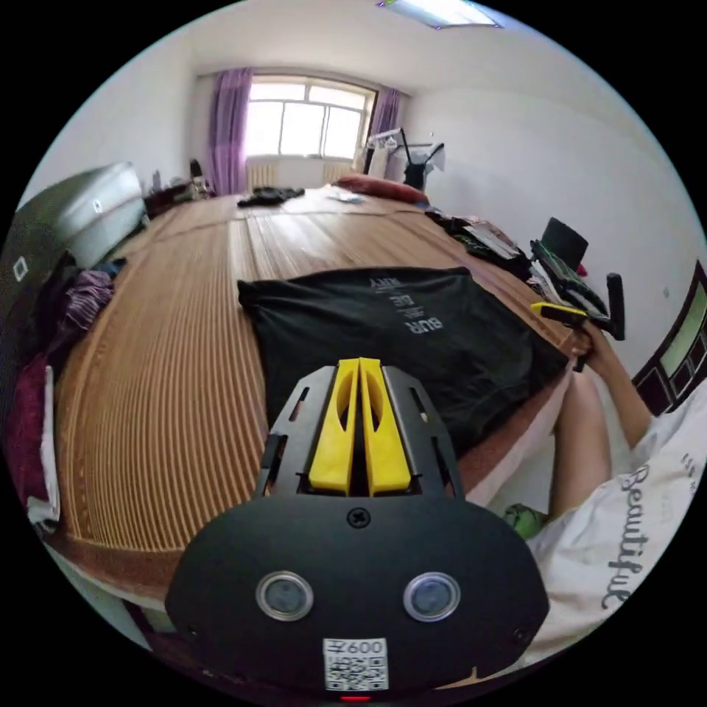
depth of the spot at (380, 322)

It's 55.6 centimetres away.

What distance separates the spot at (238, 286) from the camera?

Looks like 55.3 centimetres.

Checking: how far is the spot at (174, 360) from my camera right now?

40.5 centimetres or so.

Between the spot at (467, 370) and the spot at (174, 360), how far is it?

76.1 centimetres or so.

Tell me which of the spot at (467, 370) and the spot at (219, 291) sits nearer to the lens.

I'd say the spot at (467, 370).

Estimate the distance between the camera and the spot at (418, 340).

Approximately 53.6 centimetres.

